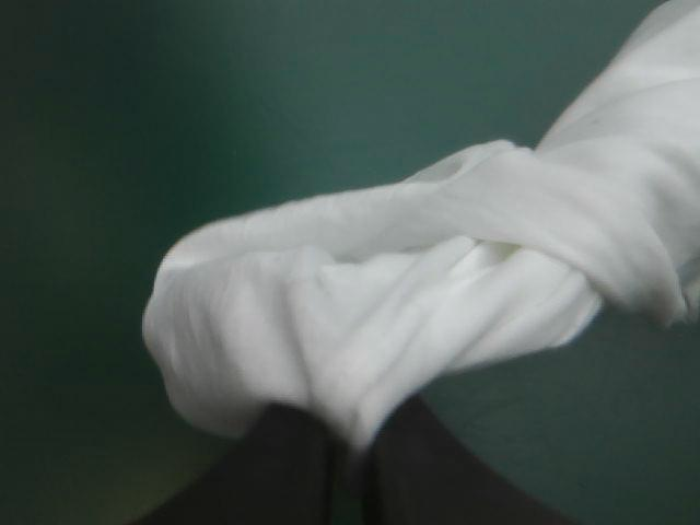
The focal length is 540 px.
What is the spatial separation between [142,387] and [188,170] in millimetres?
128

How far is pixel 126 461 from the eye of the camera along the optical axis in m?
0.29

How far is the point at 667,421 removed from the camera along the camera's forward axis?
27.8 cm

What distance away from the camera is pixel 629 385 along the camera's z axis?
0.28 m

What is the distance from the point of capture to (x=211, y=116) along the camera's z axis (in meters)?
0.34

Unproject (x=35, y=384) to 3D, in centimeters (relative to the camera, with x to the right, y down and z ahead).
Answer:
(-17.4, 8.3, 30.6)

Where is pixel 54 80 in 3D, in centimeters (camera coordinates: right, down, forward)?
(-18.5, -9.9, 34.7)

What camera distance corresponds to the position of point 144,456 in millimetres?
294

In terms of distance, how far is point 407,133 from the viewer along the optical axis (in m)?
0.33

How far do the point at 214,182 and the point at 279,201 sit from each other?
4.1 cm

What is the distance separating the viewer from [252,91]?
33.6 cm

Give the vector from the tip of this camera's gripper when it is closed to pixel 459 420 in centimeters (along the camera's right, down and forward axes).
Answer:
(5.9, 6.7, 16.8)

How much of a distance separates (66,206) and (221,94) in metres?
0.12

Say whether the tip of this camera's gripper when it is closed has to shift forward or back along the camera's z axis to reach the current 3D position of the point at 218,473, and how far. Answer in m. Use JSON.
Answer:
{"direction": "back", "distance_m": 0.050}

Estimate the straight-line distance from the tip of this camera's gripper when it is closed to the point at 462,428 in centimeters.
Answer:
19.2

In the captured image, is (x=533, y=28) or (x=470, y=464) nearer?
(x=470, y=464)

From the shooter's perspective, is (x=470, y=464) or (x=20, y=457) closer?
(x=470, y=464)

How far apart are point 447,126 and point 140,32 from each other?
205mm

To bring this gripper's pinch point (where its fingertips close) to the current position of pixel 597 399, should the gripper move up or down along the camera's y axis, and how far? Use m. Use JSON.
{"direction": "down", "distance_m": 0.054}

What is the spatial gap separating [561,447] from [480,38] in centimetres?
23.7

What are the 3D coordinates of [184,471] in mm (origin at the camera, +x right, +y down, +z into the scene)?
(-86, 126, 291)

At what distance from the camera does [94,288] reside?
0.32 meters

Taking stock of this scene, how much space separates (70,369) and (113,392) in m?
0.03

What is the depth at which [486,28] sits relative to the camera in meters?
0.33
